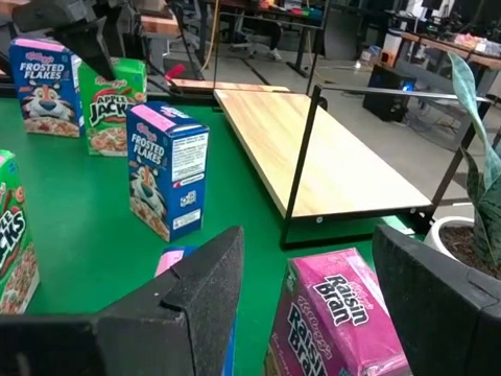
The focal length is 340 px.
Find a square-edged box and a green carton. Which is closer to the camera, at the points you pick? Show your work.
Square-edged box: pixel (168, 136), depth: about 28.5 cm
Green carton: pixel (111, 97), depth: about 42.9 cm
Compare the depths: 28.5 < 42.9
Closer to the camera: square-edged box
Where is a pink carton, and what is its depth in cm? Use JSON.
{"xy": [333, 338], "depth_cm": 14.7}
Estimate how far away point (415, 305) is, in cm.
8.0
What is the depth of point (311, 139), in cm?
52.6
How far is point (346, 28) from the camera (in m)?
4.754
